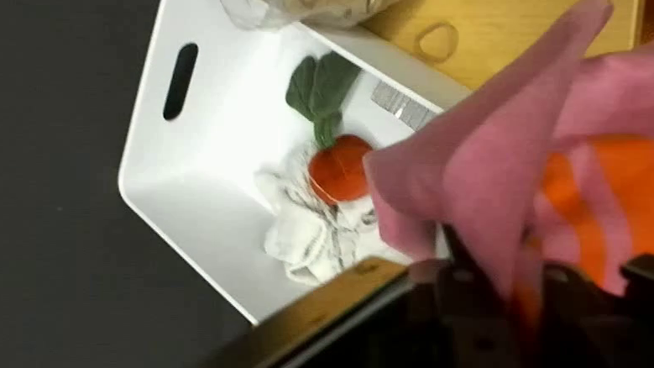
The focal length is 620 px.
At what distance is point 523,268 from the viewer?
131mm

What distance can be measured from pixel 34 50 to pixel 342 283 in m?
0.628

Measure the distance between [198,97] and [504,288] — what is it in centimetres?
65.8

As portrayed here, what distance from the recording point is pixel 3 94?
0.651m

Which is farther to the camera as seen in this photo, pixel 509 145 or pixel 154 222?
pixel 154 222

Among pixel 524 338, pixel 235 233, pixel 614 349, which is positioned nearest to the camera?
pixel 614 349

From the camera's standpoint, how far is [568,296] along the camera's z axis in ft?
0.386

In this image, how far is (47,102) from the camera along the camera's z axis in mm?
679

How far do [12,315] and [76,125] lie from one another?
233 mm

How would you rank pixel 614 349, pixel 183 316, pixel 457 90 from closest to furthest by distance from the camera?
pixel 614 349 → pixel 457 90 → pixel 183 316

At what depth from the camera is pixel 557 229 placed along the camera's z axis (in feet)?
0.551

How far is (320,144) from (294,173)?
0.047 metres

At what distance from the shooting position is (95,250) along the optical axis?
77.9 cm

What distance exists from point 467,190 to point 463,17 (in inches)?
20.73

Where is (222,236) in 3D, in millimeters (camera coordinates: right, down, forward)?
(-123, 62, 737)

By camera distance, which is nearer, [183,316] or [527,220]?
[527,220]

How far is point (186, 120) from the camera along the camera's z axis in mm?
758

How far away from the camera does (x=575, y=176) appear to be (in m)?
0.177

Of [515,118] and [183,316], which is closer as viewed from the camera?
[515,118]

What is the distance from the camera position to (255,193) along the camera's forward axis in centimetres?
80.7

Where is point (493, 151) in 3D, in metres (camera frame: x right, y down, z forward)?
(0.043, -0.008, 0.155)

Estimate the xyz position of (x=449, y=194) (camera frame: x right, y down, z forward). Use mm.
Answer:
(31, 3, 156)
